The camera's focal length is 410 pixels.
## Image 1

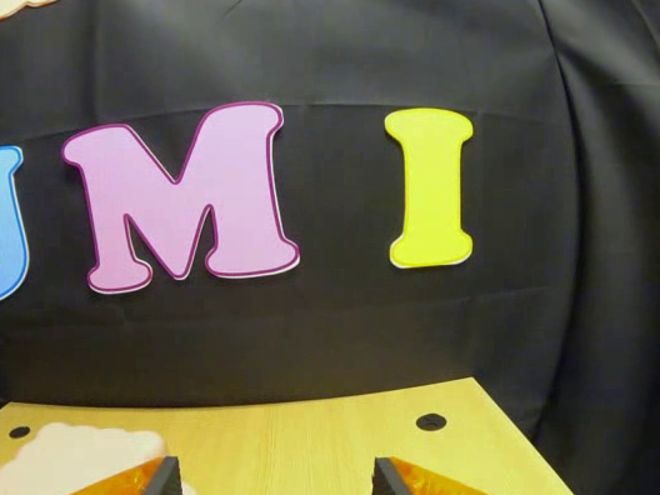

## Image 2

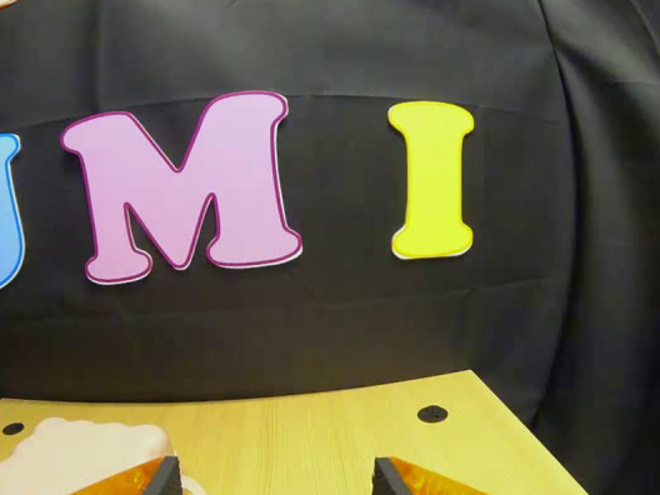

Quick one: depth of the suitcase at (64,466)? It's 12.4 inches away.
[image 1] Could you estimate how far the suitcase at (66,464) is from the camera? Approximately 13.3 inches.
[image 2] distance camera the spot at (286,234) 24.1 inches, roughly.
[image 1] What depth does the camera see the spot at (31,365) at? Around 23.3 inches.
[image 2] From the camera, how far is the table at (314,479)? About 19.6 inches from the camera.
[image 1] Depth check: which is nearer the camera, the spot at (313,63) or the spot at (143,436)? The nearer one is the spot at (143,436).
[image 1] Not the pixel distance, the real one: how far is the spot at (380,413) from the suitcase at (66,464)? Approximately 21.7 inches.
